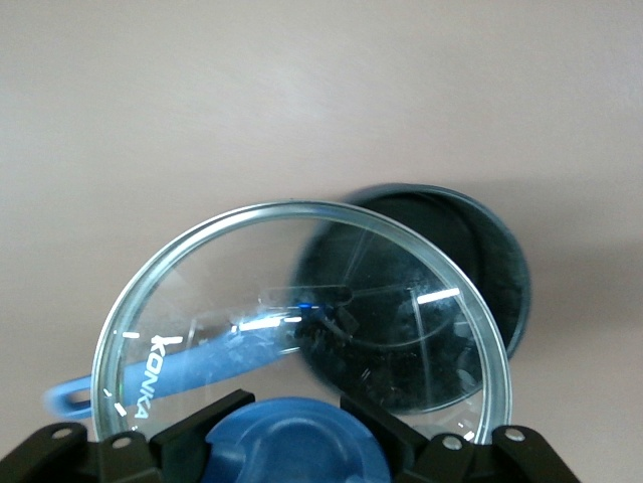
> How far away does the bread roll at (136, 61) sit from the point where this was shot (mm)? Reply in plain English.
I'd need a view that shows the bread roll, and this one doesn't.
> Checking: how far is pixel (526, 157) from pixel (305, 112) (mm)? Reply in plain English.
The direct distance between pixel (526, 157) and pixel (305, 112) works out to 190mm.
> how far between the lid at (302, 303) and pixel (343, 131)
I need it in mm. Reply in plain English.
The distance separating the lid at (302, 303) and pixel (343, 131) is roughly 186mm.
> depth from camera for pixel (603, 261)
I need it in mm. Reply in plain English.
Pixel (603, 261) appears at a camera distance of 348mm.
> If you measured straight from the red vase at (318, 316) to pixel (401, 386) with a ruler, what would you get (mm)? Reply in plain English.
I can't spot any red vase.
